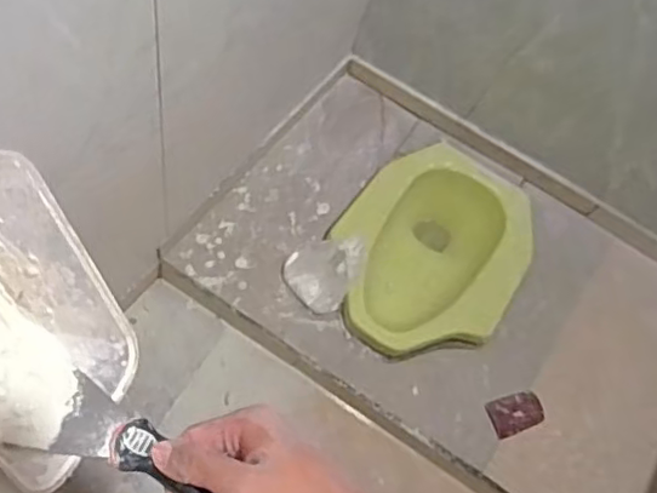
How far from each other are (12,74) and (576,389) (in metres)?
1.235

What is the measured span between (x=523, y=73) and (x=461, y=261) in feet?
1.211

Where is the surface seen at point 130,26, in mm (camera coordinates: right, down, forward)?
(-225, -248, 815)

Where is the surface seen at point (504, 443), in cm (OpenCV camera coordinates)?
(31.5, 37.2, 146.1)

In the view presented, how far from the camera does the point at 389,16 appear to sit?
149.7 centimetres

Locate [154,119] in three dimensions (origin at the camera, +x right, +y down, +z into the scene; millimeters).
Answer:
(-250, -181, 1031)

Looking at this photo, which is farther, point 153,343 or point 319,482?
point 153,343

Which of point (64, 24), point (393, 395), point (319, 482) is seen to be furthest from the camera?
point (393, 395)

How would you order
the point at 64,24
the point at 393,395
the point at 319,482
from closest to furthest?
the point at 319,482 → the point at 64,24 → the point at 393,395

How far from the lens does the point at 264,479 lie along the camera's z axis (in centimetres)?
36.2

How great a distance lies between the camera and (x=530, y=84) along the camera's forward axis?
1501 mm

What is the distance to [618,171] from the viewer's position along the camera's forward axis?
154.7 centimetres

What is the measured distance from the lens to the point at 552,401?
1520 mm

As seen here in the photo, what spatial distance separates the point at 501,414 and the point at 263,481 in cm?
117.5

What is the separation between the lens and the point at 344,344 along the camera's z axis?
145.2 cm

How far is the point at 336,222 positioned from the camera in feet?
5.073

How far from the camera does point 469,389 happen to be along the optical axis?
4.841ft

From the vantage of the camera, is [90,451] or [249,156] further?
[249,156]

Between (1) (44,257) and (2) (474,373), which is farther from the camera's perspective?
(2) (474,373)

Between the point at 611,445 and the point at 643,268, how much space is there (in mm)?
363

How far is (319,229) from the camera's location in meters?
1.540

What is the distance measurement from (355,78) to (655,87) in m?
0.571

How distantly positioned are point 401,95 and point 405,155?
133 mm
